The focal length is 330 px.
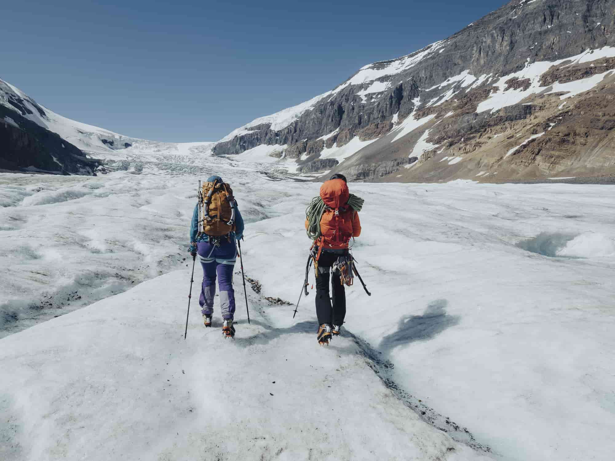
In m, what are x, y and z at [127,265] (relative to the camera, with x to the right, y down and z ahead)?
(-5.46, 1.06, 9.94)

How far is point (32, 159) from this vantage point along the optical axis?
6944 cm

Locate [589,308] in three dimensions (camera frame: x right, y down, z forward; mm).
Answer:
(4826, 1330, 5621)

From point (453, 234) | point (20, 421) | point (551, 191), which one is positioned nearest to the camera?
point (20, 421)

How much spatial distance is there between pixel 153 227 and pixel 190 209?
5.86m

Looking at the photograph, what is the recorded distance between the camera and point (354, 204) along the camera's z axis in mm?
5828

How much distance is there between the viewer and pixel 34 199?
1953 centimetres

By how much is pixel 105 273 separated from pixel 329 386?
7583mm

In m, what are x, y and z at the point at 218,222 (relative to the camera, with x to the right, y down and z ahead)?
(-1.55, -0.15, 5.70)

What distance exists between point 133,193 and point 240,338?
884 inches

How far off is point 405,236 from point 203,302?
881cm

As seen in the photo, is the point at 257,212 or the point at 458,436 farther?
the point at 257,212

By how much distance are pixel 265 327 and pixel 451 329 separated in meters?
3.36

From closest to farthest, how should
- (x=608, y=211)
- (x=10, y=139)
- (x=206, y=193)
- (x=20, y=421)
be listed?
1. (x=20, y=421)
2. (x=206, y=193)
3. (x=608, y=211)
4. (x=10, y=139)

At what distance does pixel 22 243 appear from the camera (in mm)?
9352

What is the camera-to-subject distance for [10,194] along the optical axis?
20078mm

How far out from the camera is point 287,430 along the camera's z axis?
3.57 meters

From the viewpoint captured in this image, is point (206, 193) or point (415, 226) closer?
point (206, 193)

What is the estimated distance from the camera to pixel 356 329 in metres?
6.95

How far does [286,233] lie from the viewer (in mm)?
14188

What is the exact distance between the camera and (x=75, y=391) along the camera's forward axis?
3674mm

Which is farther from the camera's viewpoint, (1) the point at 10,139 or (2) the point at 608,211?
(1) the point at 10,139

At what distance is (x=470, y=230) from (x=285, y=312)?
947 cm
